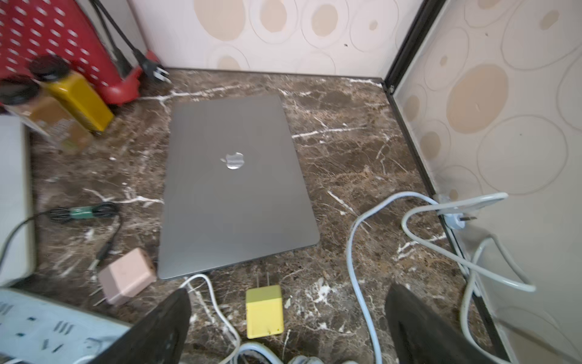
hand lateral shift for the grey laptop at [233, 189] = 3.5 inches left
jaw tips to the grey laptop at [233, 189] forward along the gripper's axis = 8.4 inches
